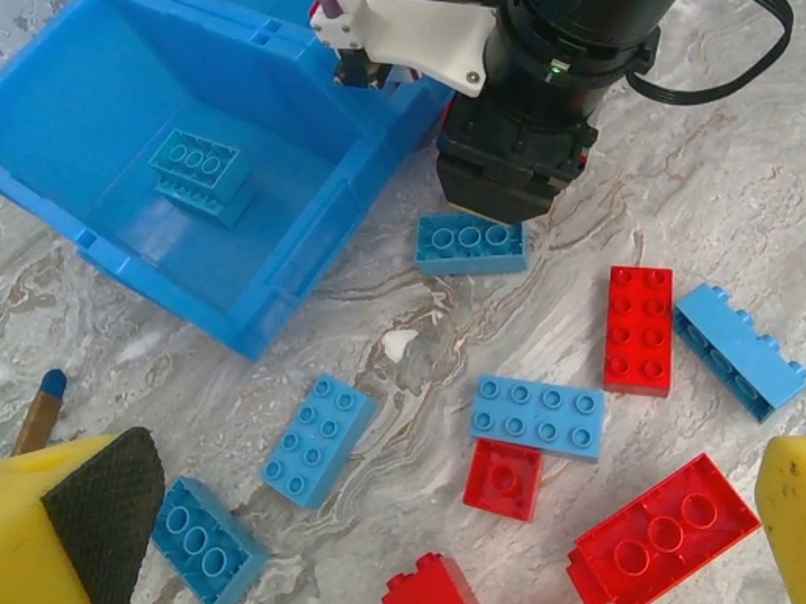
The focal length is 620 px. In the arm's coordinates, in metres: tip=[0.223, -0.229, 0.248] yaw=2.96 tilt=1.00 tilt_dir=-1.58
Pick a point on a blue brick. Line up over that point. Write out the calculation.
Blue brick: pixel (199, 169)
Spot straight below the gripper: (571, 556)
Error right in the image ≈ -0.219 m
Error up in the image ≈ 0.230 m
Image right, in the arm's axes = (cos(yaw), sin(yaw)) = (cos(2.96), sin(2.96)) = (-0.984, 0.181)
Image up, in the arm's axes = (-sin(yaw), cos(yaw)) = (-0.181, -0.984)
Move = error right × image right + error up × image up = -0.219 × (-0.984, 0.181) + 0.230 × (-0.181, -0.984) = (0.174, -0.266) m
Target = tip + move = (0.223, -0.229) + (0.174, -0.266) = (0.397, -0.495) m
Distance to move = √(0.174² + (-0.266)²) = 0.318 m
Lined up before moving (within 0.02 m)? 0.318 ≥ 0.02, so no
